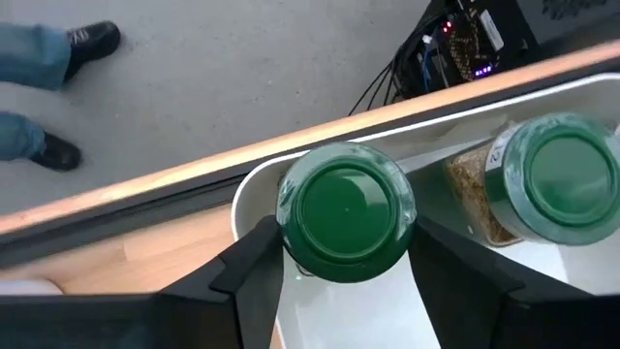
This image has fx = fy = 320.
- If the green-labelled jar seen at [552, 166] drifted to the right in the image, would it gain clearance from the green-lidded jar seen at [345, 213]?
- Yes
- Which way does the green-labelled jar seen at [552, 166] slide in the picture if it's pulled toward the green-lidded jar seen at [345, 213], right or left?
- Left
